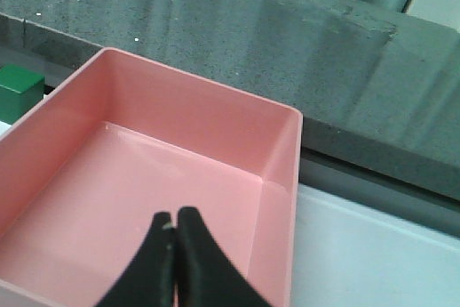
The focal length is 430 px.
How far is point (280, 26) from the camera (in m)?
0.73
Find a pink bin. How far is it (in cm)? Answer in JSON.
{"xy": [20, 242], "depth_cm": 37.4}
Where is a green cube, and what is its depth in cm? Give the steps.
Pixel: (12, 89)
Endpoints: (2, 120), (20, 67)
Size in pixels = sqrt((20 - 2)**2 + (120 - 67)**2) = 56 px
True size ~ 6.7 cm
Depth = focal length * true size / size in pixels = 430 * 6.7 / 56 = 51.4 cm
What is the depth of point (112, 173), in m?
0.47
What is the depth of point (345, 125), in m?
0.49
